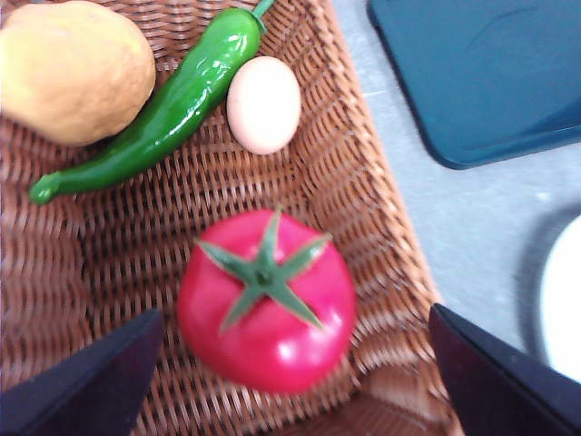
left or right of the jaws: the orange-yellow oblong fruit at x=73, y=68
Left
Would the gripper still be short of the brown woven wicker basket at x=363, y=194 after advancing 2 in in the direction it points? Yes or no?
Yes
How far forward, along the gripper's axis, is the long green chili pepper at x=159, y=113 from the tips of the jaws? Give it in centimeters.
~13.5 cm
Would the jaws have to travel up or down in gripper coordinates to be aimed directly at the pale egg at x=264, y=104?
Up
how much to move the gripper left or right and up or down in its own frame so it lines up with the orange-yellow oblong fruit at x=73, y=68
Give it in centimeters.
Left by 10.1 cm / up by 6.9 cm
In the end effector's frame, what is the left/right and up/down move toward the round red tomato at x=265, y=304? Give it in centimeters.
Left by 1.4 cm / down by 2.0 cm
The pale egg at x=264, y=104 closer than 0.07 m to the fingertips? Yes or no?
No
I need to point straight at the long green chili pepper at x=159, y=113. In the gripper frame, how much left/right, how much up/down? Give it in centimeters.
Left by 7.9 cm / up by 4.5 cm
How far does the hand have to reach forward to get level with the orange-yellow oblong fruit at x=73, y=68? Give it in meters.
~0.093 m
